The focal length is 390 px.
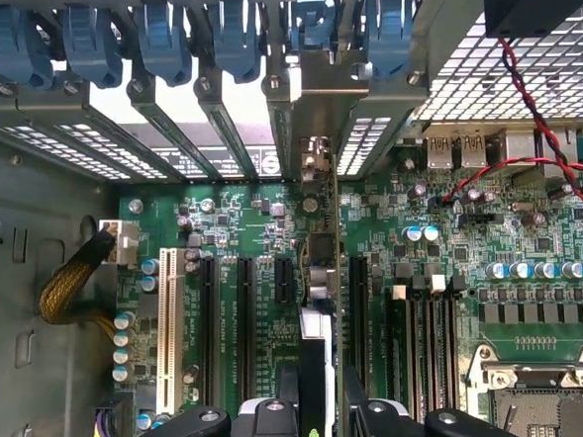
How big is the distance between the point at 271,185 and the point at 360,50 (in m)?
0.120

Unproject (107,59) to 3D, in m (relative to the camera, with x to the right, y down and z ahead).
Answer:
(-0.050, -0.044, 0.106)

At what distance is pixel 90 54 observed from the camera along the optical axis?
0.343ft

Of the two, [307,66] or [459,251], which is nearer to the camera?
[307,66]

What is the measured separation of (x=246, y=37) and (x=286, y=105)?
0.023 m

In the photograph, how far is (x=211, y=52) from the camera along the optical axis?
113mm

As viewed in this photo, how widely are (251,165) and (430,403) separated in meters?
0.157

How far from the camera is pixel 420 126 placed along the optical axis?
19.3 centimetres

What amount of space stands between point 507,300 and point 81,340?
0.746 feet

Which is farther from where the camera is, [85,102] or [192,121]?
[192,121]

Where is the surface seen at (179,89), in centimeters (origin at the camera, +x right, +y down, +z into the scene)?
(-3.4, -3.9, 11.7)

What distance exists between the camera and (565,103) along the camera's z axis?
0.169 m

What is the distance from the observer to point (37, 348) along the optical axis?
0.164 m

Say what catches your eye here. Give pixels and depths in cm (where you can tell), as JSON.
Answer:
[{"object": "motherboard", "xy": [227, 232], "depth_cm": 22.1}, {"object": "gpu", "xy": [313, 383]}]

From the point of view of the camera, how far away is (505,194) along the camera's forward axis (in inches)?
8.66

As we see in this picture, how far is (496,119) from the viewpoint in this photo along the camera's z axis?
189 mm

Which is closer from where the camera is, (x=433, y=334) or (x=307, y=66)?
(x=307, y=66)

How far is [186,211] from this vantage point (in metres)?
0.223
